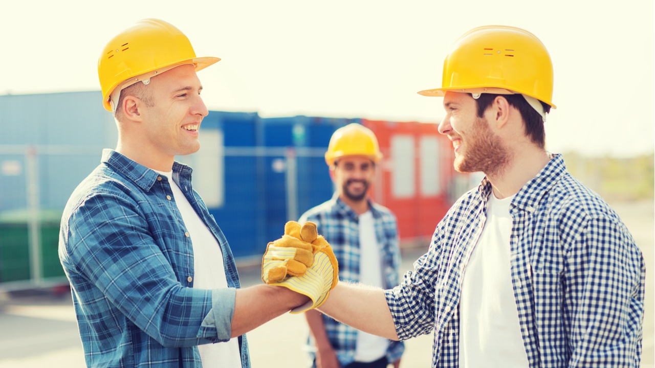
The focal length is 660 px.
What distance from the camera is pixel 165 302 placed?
2.33 metres

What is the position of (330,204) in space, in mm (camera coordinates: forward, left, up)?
(4836, -24, -149)

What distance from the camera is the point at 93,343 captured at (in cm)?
249

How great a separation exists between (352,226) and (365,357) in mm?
920

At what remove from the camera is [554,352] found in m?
2.37

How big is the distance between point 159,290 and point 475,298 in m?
1.24

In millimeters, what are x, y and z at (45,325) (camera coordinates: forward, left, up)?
(8836, 3789, -1906)

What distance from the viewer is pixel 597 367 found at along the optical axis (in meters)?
2.21

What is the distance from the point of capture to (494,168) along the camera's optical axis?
2783mm

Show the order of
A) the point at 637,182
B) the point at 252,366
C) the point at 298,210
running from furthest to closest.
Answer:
1. the point at 637,182
2. the point at 298,210
3. the point at 252,366

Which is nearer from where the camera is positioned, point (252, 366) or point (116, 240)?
point (116, 240)

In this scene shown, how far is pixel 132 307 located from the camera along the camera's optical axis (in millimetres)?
2334

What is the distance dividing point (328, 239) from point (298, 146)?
9.70 meters

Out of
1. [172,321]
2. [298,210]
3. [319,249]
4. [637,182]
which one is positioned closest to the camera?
[172,321]

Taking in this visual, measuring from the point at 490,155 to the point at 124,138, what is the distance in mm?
1561

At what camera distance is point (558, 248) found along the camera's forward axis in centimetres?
238

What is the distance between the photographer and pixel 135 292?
92.1 inches

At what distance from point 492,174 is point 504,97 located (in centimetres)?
33

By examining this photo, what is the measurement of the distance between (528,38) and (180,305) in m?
1.77

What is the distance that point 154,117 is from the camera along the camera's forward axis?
2.78 metres

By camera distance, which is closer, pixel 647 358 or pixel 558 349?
pixel 558 349

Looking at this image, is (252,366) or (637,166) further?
(637,166)

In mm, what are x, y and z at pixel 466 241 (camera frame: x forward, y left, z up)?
(2801, -593, -245)
